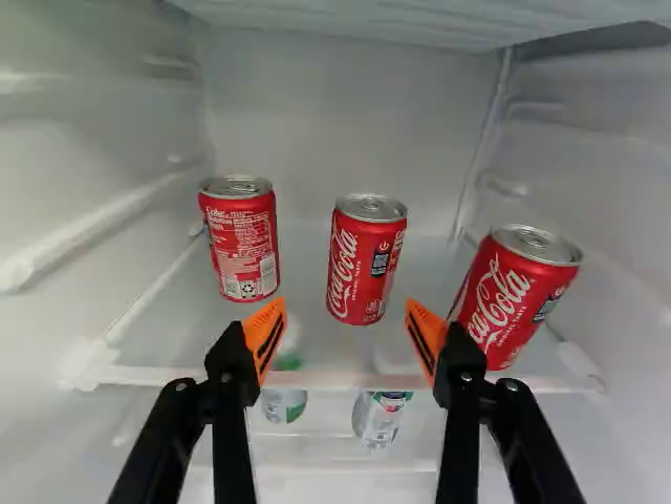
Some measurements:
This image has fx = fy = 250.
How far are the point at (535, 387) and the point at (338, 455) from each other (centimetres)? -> About 22.7 cm apart.
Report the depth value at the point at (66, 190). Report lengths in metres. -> I'd say 0.157 m.
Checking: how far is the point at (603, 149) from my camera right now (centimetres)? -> Around 20.0 cm.
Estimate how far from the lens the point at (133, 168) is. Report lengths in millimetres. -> Close to 211 mm.
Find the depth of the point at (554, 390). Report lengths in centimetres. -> Somewhere near 19.1 cm.
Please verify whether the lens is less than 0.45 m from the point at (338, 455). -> Yep.
